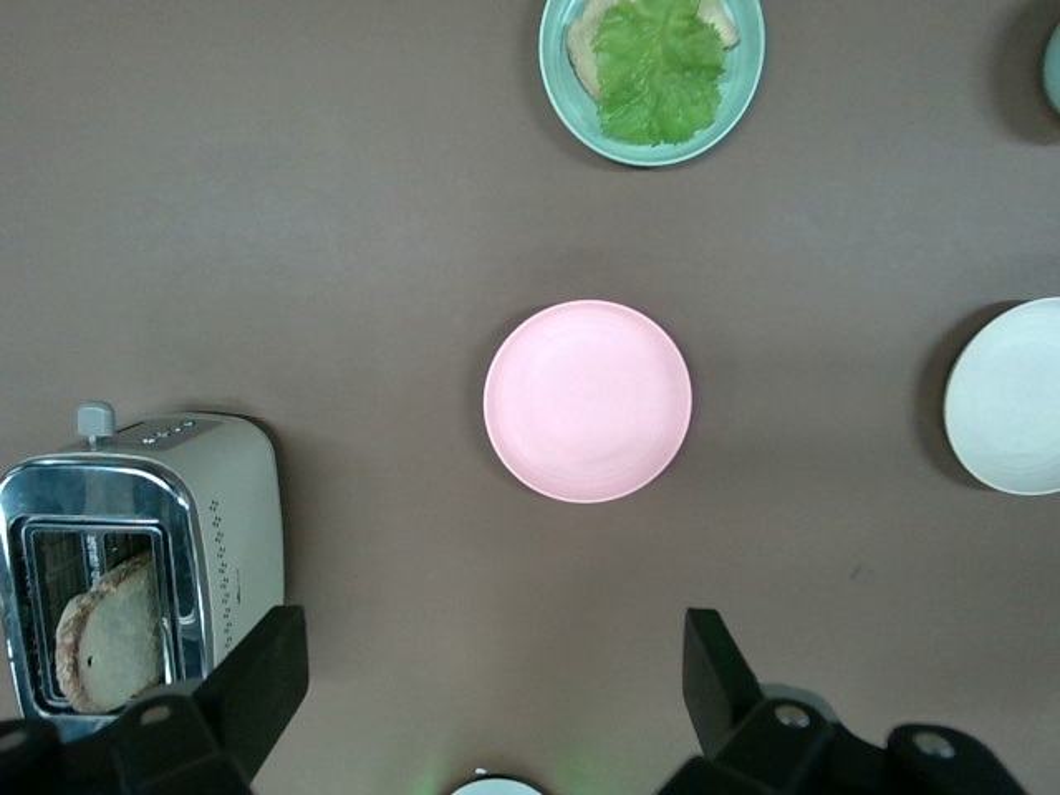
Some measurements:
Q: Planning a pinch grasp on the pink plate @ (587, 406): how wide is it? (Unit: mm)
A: 198 mm
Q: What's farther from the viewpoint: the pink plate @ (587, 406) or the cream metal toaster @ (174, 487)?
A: the pink plate
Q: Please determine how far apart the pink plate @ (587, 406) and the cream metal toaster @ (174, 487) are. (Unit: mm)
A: 363 mm
